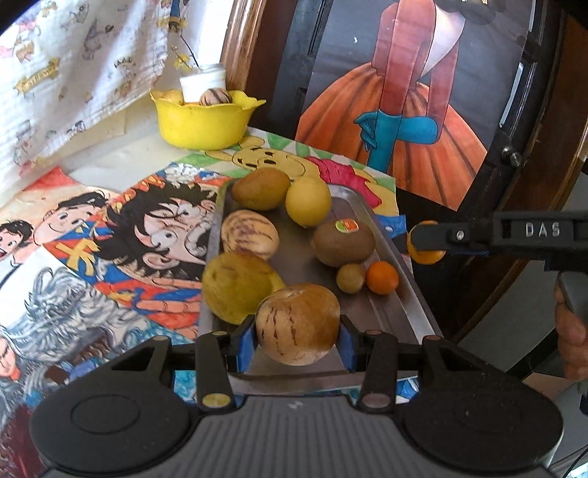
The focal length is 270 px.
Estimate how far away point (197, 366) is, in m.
0.075
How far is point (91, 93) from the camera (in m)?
0.269
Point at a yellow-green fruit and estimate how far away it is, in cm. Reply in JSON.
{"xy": [236, 286], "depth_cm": 17.2}
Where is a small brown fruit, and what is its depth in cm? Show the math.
Pixel: (351, 278)
Endpoints: (350, 263), (350, 294)
Span in pixels = 294 - 263 = 31 px
True span ~ 2.8 cm
Depth = focal length * true span / span in pixels = 270 * 2.8 / 31 = 24.4 cm
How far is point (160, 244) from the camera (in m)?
0.253
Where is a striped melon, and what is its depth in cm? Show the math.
Pixel: (250, 235)
Endpoints: (221, 227), (279, 239)
Span in pixels = sqrt((279 - 221)**2 + (239 - 227)**2) = 59 px
True span ~ 5.4 cm
Depth = focal length * true span / span in pixels = 270 * 5.4 / 59 = 24.7 cm
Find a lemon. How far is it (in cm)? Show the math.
Pixel: (308, 201)
Endpoints: (306, 227), (310, 177)
Span in pixels = sqrt((310 - 306)**2 + (227 - 177)**2) = 50 px
True span ~ 5.9 cm
Depth = focal length * true span / span in pixels = 270 * 5.9 / 50 = 31.9 cm
